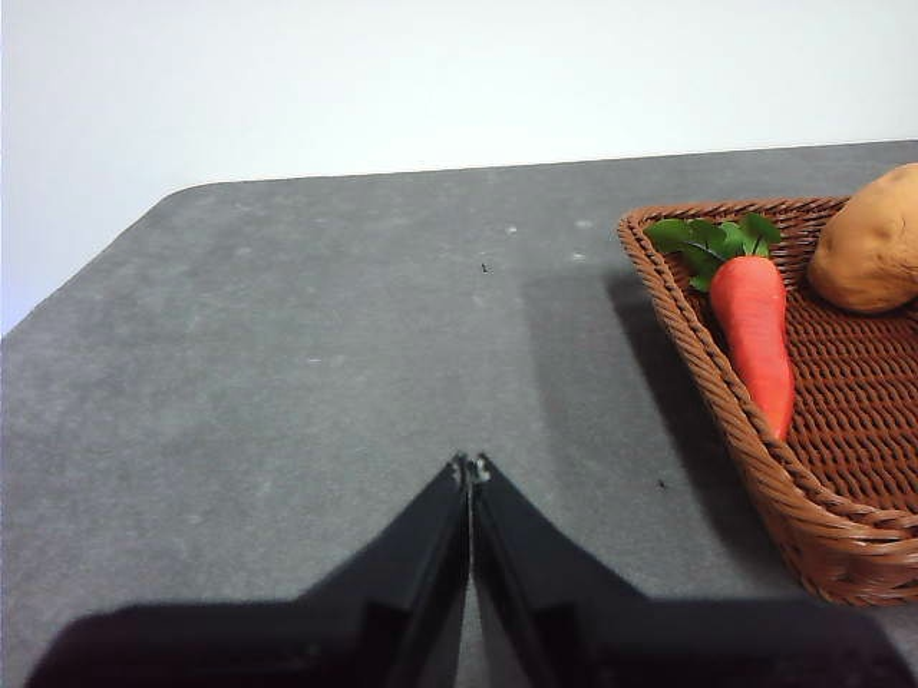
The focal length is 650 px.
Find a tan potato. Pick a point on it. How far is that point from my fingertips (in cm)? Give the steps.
Where the fingertips would meet: pixel (469, 476), depth ~ 13.3 cm
Tan potato: pixel (871, 241), depth ~ 36.2 cm
Ahead = object depth - fingertip depth = 36.2 - 13.3 = 22.9 cm
Right of the fingertips ~ 22.2 cm
Down from the fingertips ~ -8.4 cm
Total distance = sqrt(ahead**2 + right**2 + down**2) = sqrt(22.9**2 + 22.2**2 + (-8.4)**2) = 33.0 cm
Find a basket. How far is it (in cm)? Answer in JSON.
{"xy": [717, 373], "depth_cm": 26.3}
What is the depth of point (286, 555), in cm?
27.3
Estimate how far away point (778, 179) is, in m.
0.65
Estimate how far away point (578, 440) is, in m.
0.33
